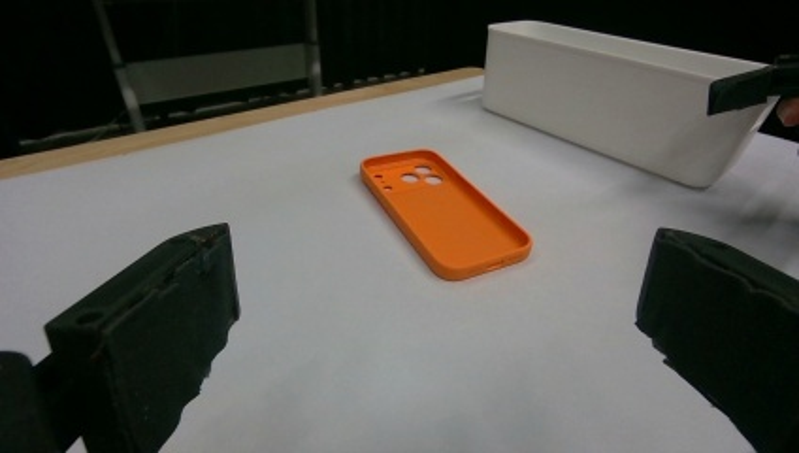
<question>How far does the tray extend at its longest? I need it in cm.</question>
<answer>Approximately 26.1 centimeters.</answer>
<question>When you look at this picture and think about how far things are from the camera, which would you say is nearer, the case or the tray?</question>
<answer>The case.</answer>
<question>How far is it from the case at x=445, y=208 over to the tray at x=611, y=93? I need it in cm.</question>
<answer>Approximately 20.9 centimeters.</answer>
